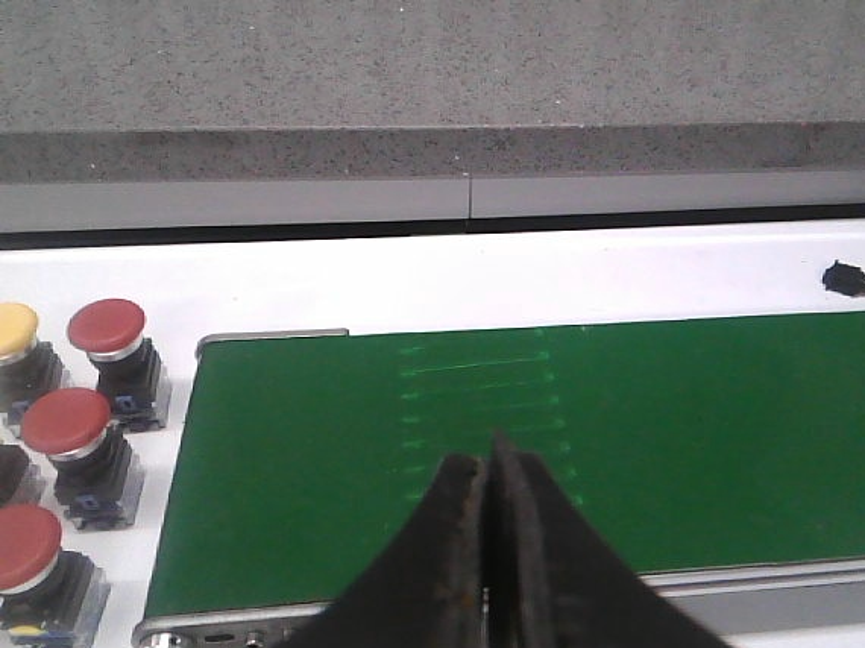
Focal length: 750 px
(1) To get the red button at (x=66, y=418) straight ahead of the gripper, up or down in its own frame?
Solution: down
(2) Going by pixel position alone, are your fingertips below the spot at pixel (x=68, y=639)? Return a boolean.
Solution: false
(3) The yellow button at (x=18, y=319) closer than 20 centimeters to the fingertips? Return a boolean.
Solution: false
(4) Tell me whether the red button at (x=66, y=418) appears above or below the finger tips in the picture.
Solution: above
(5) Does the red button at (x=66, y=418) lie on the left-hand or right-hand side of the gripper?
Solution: left
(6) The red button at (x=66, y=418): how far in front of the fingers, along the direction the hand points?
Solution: around 22.4 centimeters
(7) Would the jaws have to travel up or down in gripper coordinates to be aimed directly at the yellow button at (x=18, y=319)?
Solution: down
